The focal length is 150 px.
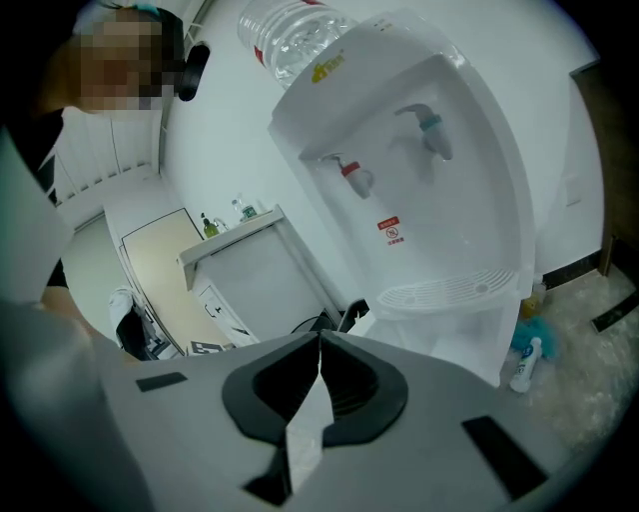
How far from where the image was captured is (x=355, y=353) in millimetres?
70

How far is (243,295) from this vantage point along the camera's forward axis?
1.751 ft

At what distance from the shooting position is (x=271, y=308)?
0.612 metres

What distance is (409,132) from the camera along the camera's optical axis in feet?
0.479

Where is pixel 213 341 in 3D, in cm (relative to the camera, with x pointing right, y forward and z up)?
(-107.1, 120.7, -85.9)

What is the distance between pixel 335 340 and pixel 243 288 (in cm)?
55.4

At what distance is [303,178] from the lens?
0.752 ft

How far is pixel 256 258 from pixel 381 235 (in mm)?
530

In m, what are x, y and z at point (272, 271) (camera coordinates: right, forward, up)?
(-0.216, 0.657, -0.071)

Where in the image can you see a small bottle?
(526, 362)

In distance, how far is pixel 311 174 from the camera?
22.1cm

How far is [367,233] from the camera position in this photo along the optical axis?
24.7 cm

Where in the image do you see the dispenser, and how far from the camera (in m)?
[420,190], 0.176 m

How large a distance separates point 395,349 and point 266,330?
24.31 inches

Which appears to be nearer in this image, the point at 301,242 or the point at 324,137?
the point at 324,137

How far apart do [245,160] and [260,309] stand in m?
0.745

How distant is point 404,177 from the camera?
180 mm

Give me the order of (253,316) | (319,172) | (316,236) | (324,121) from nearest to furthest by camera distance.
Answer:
1. (324,121)
2. (319,172)
3. (253,316)
4. (316,236)

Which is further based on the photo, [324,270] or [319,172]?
[324,270]
